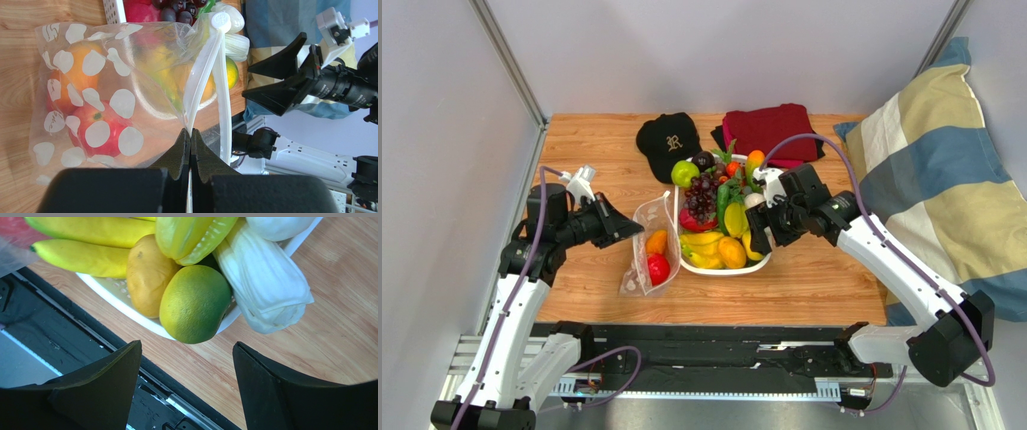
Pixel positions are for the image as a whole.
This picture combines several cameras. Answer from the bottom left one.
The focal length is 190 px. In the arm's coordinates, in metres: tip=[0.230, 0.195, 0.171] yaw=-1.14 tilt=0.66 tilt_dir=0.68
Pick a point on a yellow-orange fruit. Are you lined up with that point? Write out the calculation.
Yellow-orange fruit: pixel (148, 272)
Where the gripper would land if lowered vertically: (189, 338)
Gap right in the image ≈ -0.044 m
Gap up in the image ≈ 0.055 m
Image right, in the arm's axes = (cos(yaw), sin(yaw)) = (cos(-1.14), sin(-1.14)) = (0.418, -0.909)
Image up, in the arm's axes = (-sin(yaw), cos(yaw)) = (0.909, 0.418)
Move = gap right * image right + gap up * image up = -0.044 * (0.418, -0.909) + 0.055 * (0.909, 0.418) = (0.032, 0.063) m
Target = tip + move = (0.230, 0.195) + (0.032, 0.063) = (0.262, 0.258) m
Length of the move = sqrt(0.032^2 + 0.063^2) = 0.071 m
Lined up (within 0.02 m)? 0.071 >= 0.02, so no
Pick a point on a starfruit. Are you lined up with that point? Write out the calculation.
Starfruit: pixel (190, 234)
Where the gripper would land if lowered vertically: (189, 338)
Gap right in the image ≈ 0.000 m
Gap up in the image ≈ 0.085 m
Image right, in the arm's axes = (cos(yaw), sin(yaw)) = (cos(-1.14), sin(-1.14)) = (0.418, -0.909)
Image up, in the arm's axes = (-sin(yaw), cos(yaw)) = (0.909, 0.418)
Move = gap right * image right + gap up * image up = 0.000 * (0.418, -0.909) + 0.085 * (0.909, 0.418) = (0.077, 0.036) m
Target = tip + move = (0.230, 0.195) + (0.077, 0.036) = (0.307, 0.231) m
Length of the move = sqrt(0.077^2 + 0.036^2) = 0.085 m
Lined up (within 0.02 m)? 0.085 >= 0.02, so no
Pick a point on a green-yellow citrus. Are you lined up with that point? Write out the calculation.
Green-yellow citrus: pixel (194, 303)
Where the gripper would land if lowered vertically: (189, 338)
Gap right in the image ≈ 0.005 m
Gap up in the image ≈ 0.031 m
Image right, in the arm's axes = (cos(yaw), sin(yaw)) = (cos(-1.14), sin(-1.14)) = (0.418, -0.909)
Image up, in the arm's axes = (-sin(yaw), cos(yaw)) = (0.909, 0.418)
Move = gap right * image right + gap up * image up = 0.005 * (0.418, -0.909) + 0.031 * (0.909, 0.418) = (0.030, 0.008) m
Target = tip + move = (0.230, 0.195) + (0.030, 0.008) = (0.260, 0.203) m
Length of the move = sqrt(0.030^2 + 0.008^2) = 0.031 m
Lined up (within 0.02 m)? 0.031 >= 0.02, so no
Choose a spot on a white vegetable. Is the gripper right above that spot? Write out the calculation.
White vegetable: pixel (266, 283)
Where the gripper would land if lowered vertically: (189, 338)
Gap right in the image ≈ 0.058 m
Gap up in the image ≈ 0.046 m
Image right, in the arm's axes = (cos(yaw), sin(yaw)) = (cos(-1.14), sin(-1.14)) = (0.418, -0.909)
Image up, in the arm's axes = (-sin(yaw), cos(yaw)) = (0.909, 0.418)
Move = gap right * image right + gap up * image up = 0.058 * (0.418, -0.909) + 0.046 * (0.909, 0.418) = (0.066, -0.033) m
Target = tip + move = (0.230, 0.195) + (0.066, -0.033) = (0.296, 0.162) m
Length of the move = sqrt(0.066^2 + (-0.033)^2) = 0.074 m
Lined up (within 0.02 m)? 0.074 >= 0.02, so no
